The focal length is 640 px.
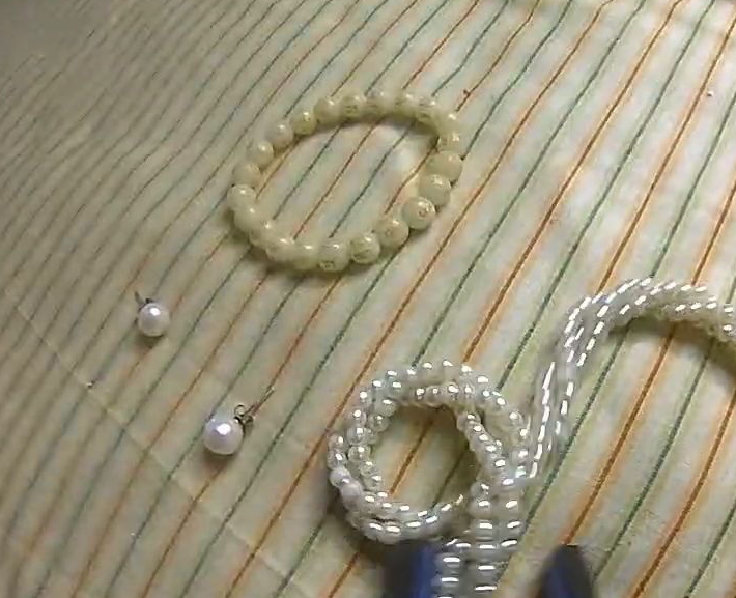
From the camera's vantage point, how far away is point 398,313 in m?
0.141

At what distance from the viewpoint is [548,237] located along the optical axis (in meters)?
0.141

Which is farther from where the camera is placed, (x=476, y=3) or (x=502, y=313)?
(x=476, y=3)

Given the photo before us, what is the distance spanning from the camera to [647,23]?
0.166 metres

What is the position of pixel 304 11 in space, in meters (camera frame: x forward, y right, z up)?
(0.200, -0.025, 0.097)

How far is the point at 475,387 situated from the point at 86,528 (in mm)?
99

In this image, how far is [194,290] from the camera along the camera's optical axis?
6.26 inches

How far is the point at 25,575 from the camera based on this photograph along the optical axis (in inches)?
5.35

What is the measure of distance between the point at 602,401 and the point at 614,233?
0.041 m

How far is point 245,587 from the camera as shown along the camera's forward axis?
0.122 metres

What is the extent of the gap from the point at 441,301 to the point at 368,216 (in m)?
0.031

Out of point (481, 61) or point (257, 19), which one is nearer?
point (481, 61)

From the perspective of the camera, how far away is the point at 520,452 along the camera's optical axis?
118 mm

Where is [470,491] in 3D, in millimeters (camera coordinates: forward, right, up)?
(118, 19, -37)

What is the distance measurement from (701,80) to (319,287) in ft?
0.384

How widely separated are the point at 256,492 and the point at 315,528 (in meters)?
0.016

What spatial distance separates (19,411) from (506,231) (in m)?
0.137

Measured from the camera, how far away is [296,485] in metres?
0.129

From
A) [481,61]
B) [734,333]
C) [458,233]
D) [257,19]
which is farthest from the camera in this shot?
[257,19]

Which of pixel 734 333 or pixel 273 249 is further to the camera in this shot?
pixel 273 249

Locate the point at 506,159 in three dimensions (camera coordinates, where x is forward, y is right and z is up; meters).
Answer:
(0.154, 0.033, 0.035)

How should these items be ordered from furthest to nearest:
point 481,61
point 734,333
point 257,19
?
point 257,19, point 481,61, point 734,333

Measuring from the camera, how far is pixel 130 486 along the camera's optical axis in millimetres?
139
